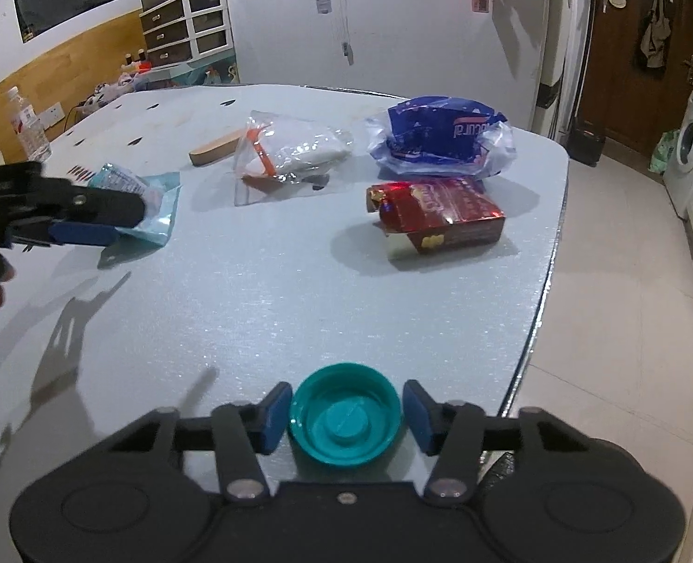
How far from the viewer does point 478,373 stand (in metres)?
0.169

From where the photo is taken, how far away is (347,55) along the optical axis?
0.942m

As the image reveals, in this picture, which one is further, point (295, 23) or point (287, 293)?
point (295, 23)

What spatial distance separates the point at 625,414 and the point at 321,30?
1576mm

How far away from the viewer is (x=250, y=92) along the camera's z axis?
0.542 meters

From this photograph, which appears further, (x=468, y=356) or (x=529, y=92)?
(x=529, y=92)

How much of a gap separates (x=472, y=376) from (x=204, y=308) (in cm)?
16.9

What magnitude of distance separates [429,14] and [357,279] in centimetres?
90.1

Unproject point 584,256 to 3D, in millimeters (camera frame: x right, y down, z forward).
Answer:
(1018, -124, 1228)

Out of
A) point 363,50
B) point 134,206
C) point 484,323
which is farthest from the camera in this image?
point 363,50

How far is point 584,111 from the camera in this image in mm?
2031

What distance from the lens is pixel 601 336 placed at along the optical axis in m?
0.972

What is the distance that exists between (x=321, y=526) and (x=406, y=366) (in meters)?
0.136

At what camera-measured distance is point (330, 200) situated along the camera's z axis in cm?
28.0

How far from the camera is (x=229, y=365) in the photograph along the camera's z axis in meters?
0.183

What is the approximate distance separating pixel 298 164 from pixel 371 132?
0.238 feet

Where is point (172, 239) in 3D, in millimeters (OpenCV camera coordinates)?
(-149, -38, 268)

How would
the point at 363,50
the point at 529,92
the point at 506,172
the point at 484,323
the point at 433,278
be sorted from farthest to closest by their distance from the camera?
the point at 363,50
the point at 529,92
the point at 506,172
the point at 433,278
the point at 484,323

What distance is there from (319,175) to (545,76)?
0.795 metres

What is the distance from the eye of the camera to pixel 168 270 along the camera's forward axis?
0.793 ft

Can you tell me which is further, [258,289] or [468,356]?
[258,289]

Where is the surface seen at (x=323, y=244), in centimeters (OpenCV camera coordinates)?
(-1.7, -2.6, 24.4)

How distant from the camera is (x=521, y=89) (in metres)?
0.728
